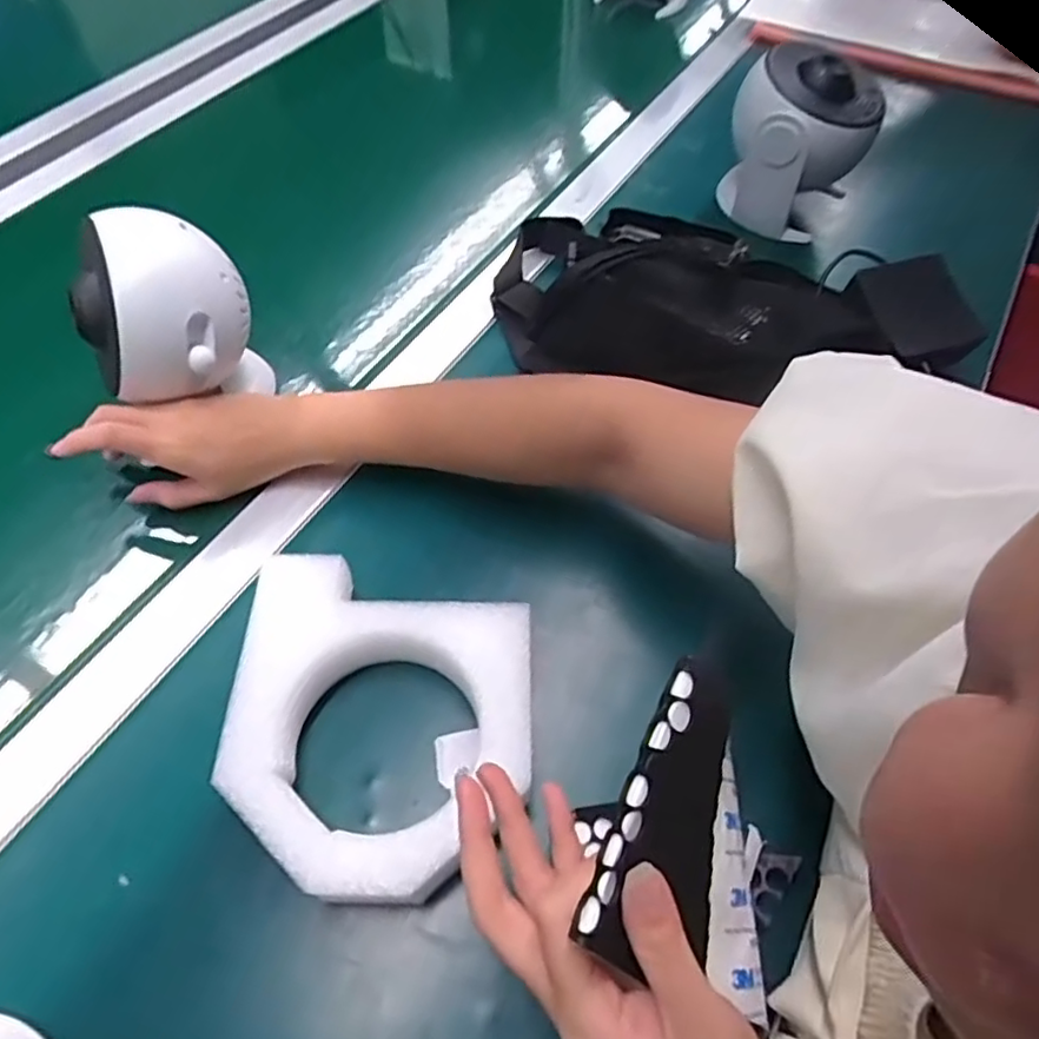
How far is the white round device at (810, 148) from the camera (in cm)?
62.4
